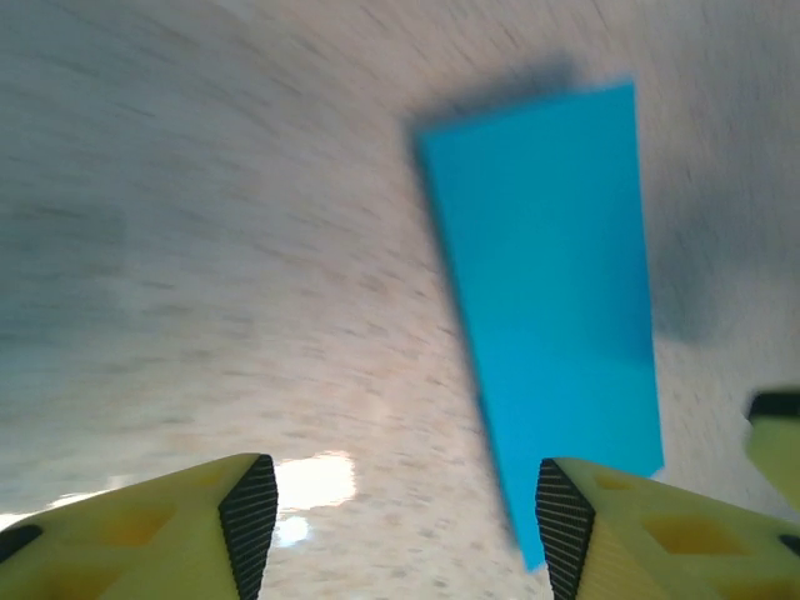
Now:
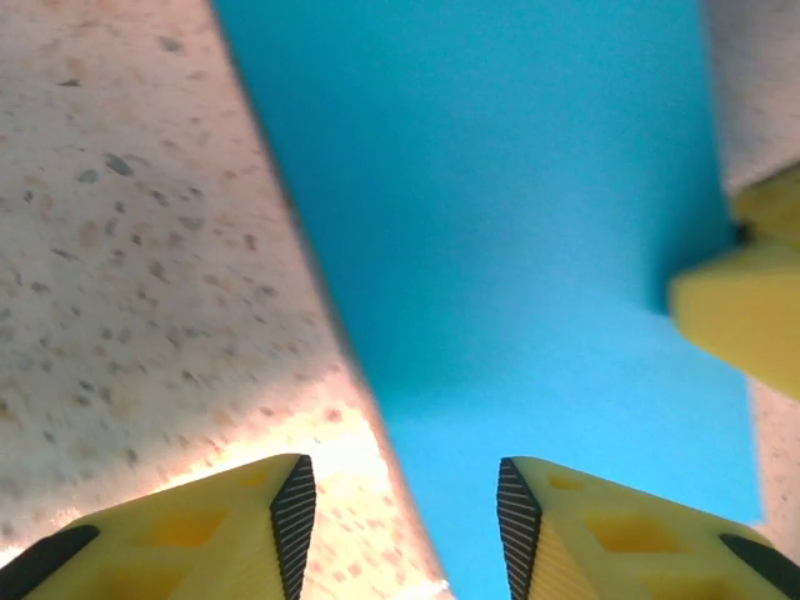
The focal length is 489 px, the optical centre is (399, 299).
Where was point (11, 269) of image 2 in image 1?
[361, 195]
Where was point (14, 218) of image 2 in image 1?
[370, 168]
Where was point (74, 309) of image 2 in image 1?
[378, 228]
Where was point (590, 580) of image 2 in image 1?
on the gripper
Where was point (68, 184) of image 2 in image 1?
[396, 158]
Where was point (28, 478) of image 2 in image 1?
[329, 320]
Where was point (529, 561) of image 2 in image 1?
on the gripper
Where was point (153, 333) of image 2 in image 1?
[407, 255]
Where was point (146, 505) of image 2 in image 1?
on the gripper
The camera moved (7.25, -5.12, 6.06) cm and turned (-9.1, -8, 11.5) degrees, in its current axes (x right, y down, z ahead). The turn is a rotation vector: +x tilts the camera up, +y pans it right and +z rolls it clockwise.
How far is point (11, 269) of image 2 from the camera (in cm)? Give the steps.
In image 1: (361, 195)
Lens distortion: small
Corrected for the turn = (361, 195) rotated by (9.1, 8, -11.5) degrees = (400, 115)
Disparity in x = 400 - 11 = 389 px
Pixels from centre = 400 - 399 = 1 px
Depth = (focal length * move right - pixels from centre * move ahead) / disparity = (489 * 7.25 - 1 * 6.06) / 389 = (3545.25 - 6.06) / 389 = 3539.19 / 389 = 9.1 cm
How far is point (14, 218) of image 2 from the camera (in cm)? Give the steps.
In image 1: (370, 168)
Lens distortion: small
Corrected for the turn = (370, 168) rotated by (9.1, 8, -11.5) degrees = (403, 83)
Disparity in x = 403 - 14 = 389 px
Pixels from centre = 403 - 399 = 4 px
Depth = (focal length * move right - pixels from centre * move ahead) / disparity = (489 * 7.25 - 4 * 6.06) / 389 = (3545.25 - 24.24) / 389 = 3521.01 / 389 = 9.1 cm
